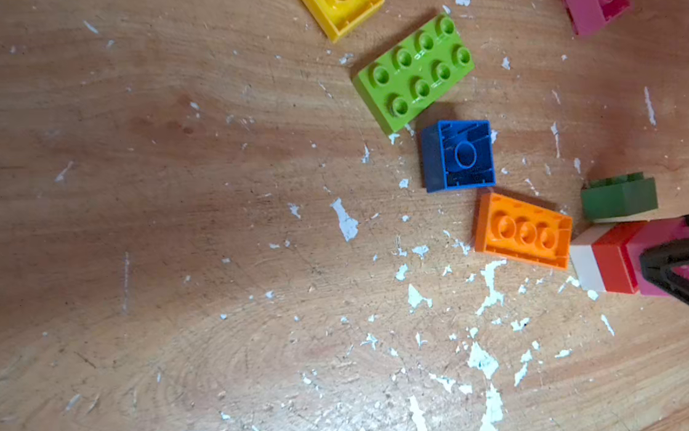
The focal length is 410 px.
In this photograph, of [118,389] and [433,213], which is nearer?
[118,389]

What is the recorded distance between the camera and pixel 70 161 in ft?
0.578

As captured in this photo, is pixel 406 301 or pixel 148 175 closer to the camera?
pixel 148 175

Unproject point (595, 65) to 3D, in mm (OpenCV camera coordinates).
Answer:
(174, -97, 270)

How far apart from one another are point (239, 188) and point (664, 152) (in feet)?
1.014

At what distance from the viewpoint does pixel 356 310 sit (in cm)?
20.5

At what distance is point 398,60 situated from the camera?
20.7 cm

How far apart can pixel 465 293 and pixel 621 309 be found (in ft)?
0.444

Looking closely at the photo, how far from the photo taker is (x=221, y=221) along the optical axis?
0.624ft

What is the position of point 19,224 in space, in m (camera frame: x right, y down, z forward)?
(-0.114, 0.004, 0.170)

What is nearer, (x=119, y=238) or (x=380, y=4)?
(x=119, y=238)

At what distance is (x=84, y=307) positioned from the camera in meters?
0.173

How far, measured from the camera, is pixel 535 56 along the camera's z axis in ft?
0.830

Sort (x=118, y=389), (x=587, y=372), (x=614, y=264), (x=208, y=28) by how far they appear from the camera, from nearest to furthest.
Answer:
(x=118, y=389) → (x=208, y=28) → (x=614, y=264) → (x=587, y=372)

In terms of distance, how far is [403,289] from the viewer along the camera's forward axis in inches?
8.42

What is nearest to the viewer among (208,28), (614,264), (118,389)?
(118,389)

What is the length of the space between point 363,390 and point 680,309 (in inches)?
10.60

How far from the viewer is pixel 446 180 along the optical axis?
0.654ft

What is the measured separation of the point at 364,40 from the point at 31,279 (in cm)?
17.0

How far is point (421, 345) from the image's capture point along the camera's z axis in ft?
0.704

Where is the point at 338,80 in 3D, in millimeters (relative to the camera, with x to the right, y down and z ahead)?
(-1, -61, 212)

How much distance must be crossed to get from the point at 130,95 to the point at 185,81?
2.1 cm

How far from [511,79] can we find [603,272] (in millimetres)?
125
